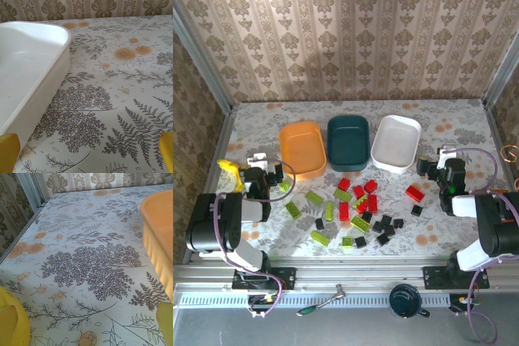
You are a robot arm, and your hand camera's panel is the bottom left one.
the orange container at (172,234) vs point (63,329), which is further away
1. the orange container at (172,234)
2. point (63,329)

1. the orange container at (172,234)

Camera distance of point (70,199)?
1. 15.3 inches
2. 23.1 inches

1. 15.3 inches

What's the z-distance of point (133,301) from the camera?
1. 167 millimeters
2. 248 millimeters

1. 167 millimeters

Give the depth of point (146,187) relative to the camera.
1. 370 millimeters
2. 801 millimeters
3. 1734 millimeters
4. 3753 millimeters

1. 370 millimeters

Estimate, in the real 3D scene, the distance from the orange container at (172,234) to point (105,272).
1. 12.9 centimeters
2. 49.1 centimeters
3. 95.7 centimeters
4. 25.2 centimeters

1. 12.9 centimeters

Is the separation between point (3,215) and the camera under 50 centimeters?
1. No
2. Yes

2. Yes

